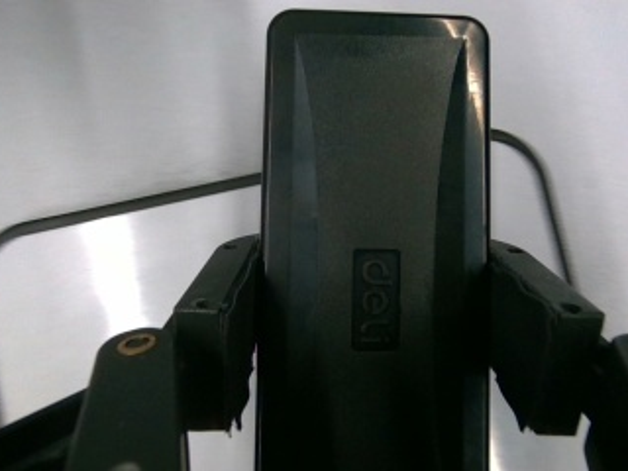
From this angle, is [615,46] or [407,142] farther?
[615,46]

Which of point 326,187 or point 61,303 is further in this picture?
point 61,303

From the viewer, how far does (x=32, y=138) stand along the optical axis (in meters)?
0.118

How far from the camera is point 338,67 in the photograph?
0.263 feet

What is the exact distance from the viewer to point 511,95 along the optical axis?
0.130m

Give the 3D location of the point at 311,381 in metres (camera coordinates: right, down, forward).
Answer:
(0.000, 0.027, 0.078)

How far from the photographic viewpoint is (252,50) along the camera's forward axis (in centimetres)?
12.4

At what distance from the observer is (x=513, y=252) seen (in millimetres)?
85

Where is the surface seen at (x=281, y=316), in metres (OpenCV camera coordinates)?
(-0.006, 0.015, 0.079)

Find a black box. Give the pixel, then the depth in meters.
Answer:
[375, 244], 0.079 meters

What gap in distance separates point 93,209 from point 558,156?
0.138 meters

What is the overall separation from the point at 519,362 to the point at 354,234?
1.38 inches

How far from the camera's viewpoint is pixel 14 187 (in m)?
0.117

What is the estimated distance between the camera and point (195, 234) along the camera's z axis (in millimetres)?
117

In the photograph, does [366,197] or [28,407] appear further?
[28,407]

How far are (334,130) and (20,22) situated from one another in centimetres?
10.2

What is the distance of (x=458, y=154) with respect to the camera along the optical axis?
0.261ft

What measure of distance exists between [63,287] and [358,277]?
0.082m
